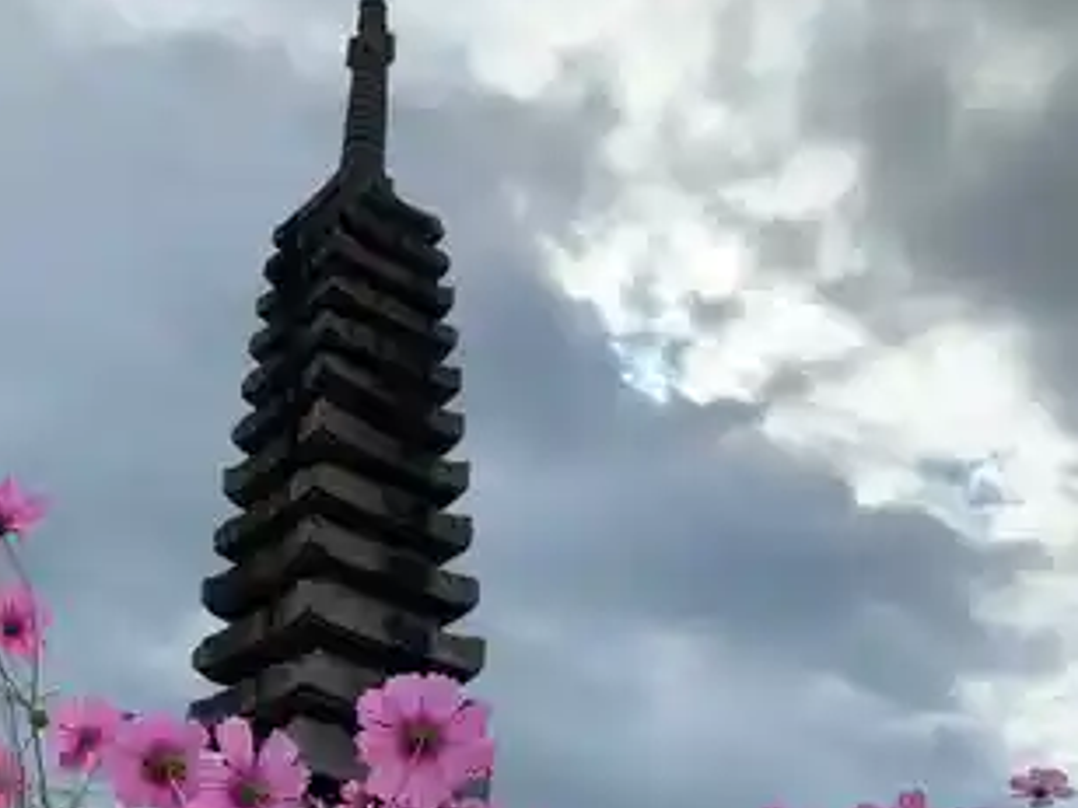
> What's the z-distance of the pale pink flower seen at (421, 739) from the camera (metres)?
1.35
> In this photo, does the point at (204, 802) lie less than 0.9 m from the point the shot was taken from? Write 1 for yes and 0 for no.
0
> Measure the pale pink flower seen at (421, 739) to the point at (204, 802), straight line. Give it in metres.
0.11
